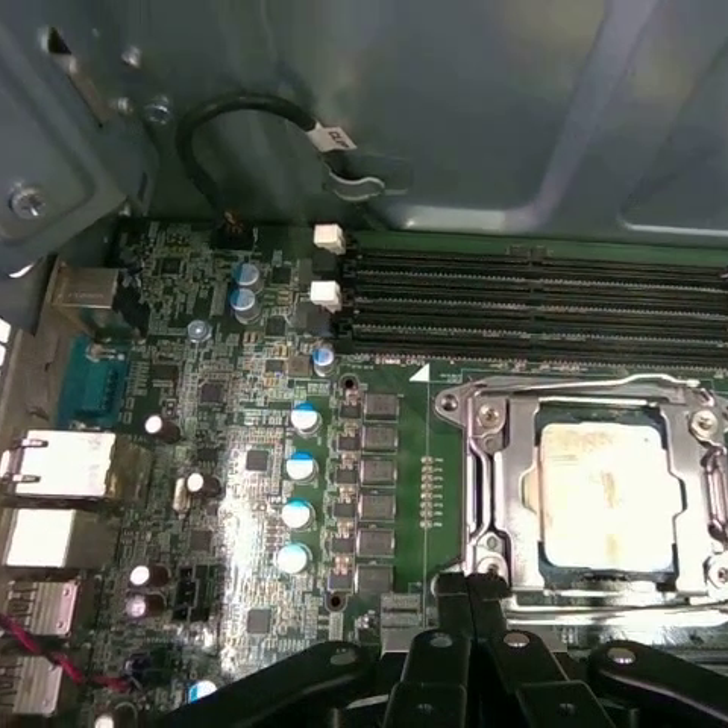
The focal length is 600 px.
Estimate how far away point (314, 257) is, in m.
0.187
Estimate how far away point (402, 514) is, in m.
0.182
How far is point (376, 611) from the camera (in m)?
0.173
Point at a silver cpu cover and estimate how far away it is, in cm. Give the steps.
Pixel: (601, 499)
Endpoints: (601, 381), (604, 624)
Apparent size = √((604 − 601)² + (624 − 381)²) = 243 px
Actual size ≈ 7.4 cm
Depth = focal length × actual size ÷ apparent size = 600 × 7.4 ÷ 243 = 18.3 cm
